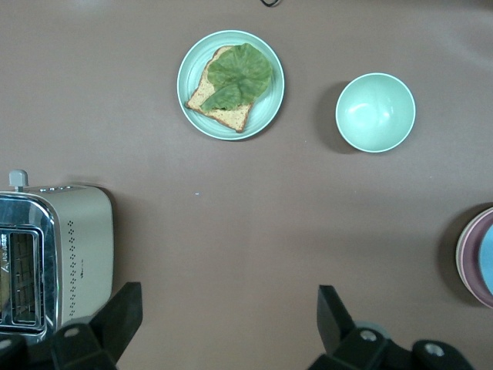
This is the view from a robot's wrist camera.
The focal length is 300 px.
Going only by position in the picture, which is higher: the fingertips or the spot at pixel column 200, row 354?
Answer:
The fingertips
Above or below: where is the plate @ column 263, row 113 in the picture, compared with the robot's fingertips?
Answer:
Above
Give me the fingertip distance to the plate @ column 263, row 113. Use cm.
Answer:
Approximately 44.6 centimetres
